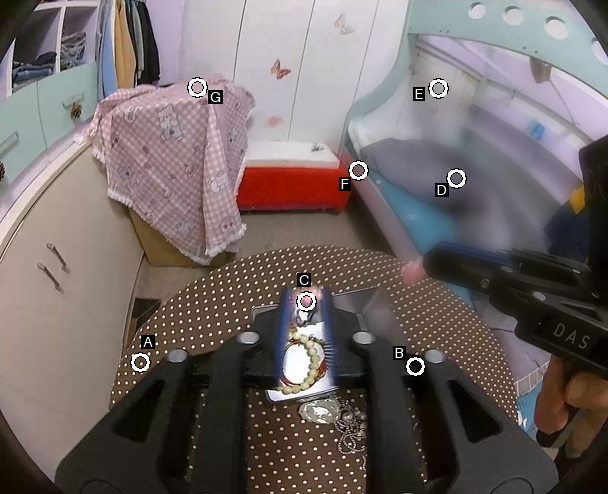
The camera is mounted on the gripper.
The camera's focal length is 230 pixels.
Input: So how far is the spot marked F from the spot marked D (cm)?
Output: About 58.2 centimetres.
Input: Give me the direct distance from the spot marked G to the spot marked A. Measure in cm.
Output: About 101.1 centimetres.
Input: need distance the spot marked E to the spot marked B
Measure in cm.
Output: About 196.8 centimetres.
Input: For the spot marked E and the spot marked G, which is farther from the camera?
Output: The spot marked E.
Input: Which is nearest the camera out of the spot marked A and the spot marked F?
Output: The spot marked A.
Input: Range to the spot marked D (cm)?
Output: About 95.7 centimetres.
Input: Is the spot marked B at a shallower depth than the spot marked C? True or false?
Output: True.
